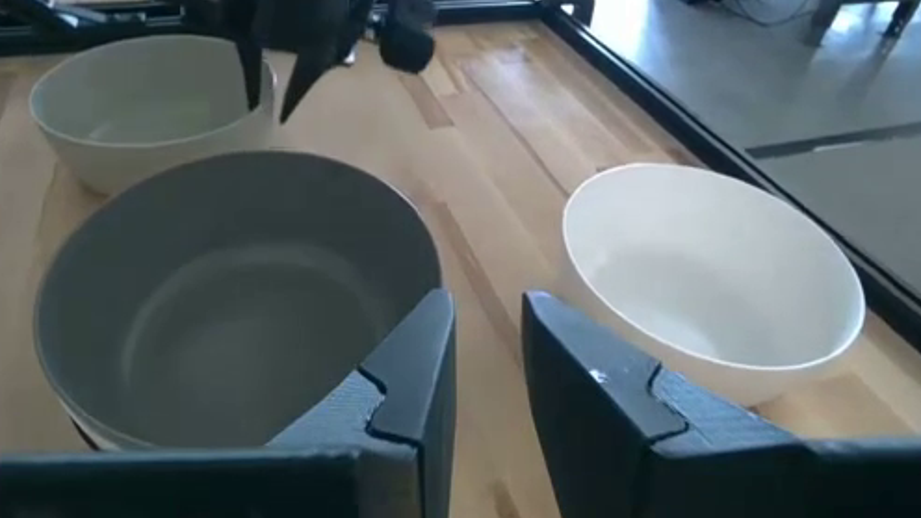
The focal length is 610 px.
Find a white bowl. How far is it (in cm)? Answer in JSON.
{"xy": [140, 104], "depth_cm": 48.2}
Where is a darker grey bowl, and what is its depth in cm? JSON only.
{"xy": [244, 273], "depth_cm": 31.5}
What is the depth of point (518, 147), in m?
0.504
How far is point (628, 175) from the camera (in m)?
0.379
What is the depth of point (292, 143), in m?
0.481
